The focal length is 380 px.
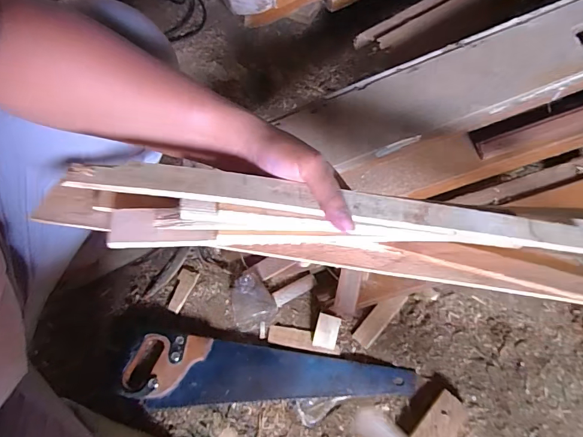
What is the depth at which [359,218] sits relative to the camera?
0.336 meters

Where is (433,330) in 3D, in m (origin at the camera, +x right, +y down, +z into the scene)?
(0.255, 0.201, 0.684)

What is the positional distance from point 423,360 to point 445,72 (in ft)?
1.561

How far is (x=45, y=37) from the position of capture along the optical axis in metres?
0.310

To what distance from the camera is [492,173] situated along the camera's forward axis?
0.635 metres

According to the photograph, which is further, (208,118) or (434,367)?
(434,367)

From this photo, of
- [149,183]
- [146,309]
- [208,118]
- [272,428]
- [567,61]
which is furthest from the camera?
[146,309]

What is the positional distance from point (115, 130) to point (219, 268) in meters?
0.424

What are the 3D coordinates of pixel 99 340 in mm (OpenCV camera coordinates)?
(-341, 218, 679)

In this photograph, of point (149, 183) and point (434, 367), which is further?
point (434, 367)

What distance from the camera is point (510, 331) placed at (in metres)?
0.679

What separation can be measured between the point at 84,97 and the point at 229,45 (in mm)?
710

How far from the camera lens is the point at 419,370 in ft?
2.161

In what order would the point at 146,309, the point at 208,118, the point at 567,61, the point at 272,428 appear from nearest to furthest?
1. the point at 208,118
2. the point at 567,61
3. the point at 272,428
4. the point at 146,309

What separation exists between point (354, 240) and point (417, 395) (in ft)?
1.339

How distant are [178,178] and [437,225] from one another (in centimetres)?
23.2

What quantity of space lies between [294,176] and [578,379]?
65.2 cm

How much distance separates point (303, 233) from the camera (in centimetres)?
35.3

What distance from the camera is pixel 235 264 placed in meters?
0.735

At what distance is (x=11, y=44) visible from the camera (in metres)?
0.302

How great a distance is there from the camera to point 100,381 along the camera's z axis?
2.096 ft

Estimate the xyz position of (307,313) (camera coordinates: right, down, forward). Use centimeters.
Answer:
(3.1, 17.7, 71.2)

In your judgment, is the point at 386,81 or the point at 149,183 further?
the point at 386,81
